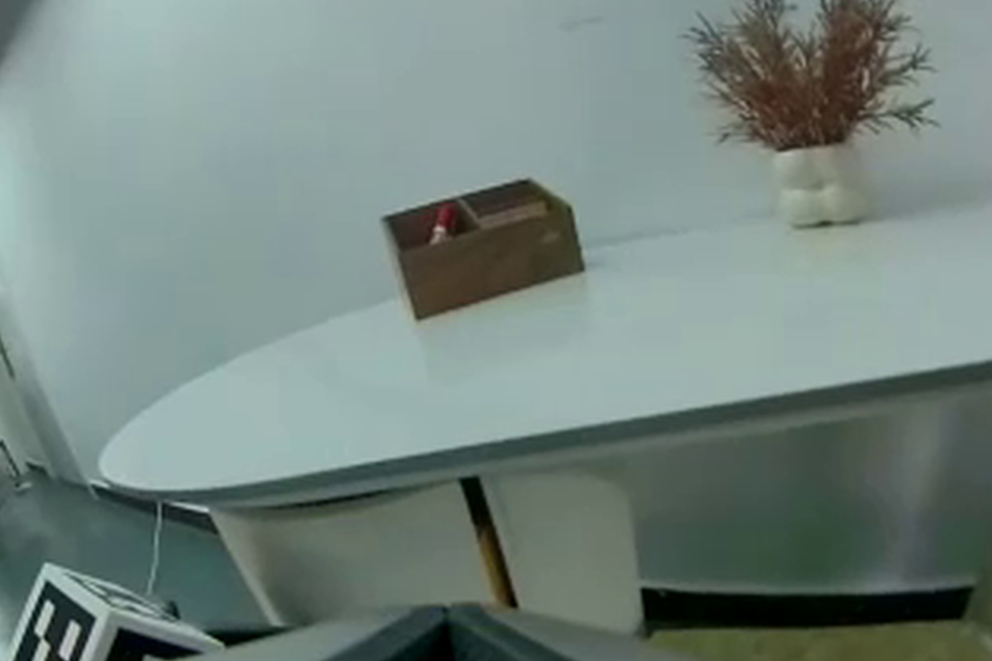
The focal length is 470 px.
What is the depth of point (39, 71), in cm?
129.6
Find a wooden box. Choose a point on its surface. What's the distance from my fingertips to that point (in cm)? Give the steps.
Where the fingertips would meet: at (412, 589), depth ≈ 10.7 cm
Wooden box: at (488, 248), depth ≈ 48.2 cm
Forward = object depth − fingertip depth = 48.2 − 10.7 = 37.5 cm
Right of the fingertips ≈ 5.4 cm
Down from the fingertips ≈ -17.5 cm
Straight-line distance = √(forward² + right² + down²) = √(37.5² + 5.4² + (-17.5)²) = 41.7 cm
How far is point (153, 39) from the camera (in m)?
0.957
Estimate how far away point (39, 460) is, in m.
3.227
